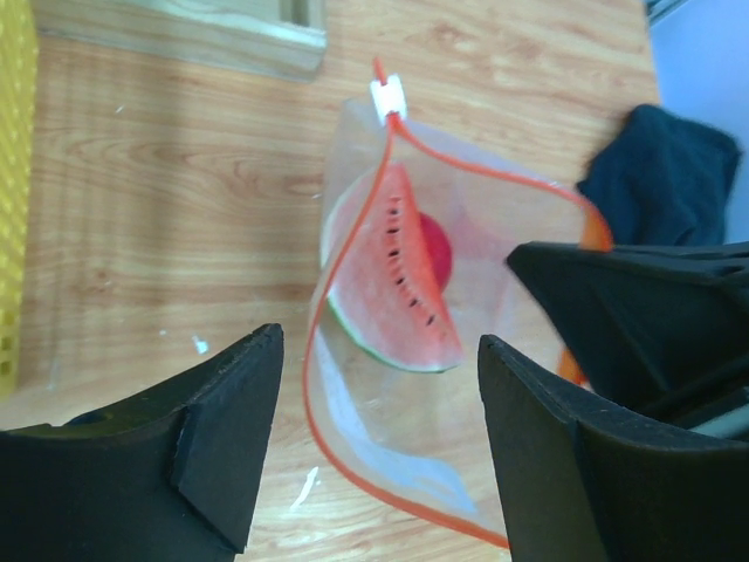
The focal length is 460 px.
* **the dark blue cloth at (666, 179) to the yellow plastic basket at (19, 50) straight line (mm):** 597
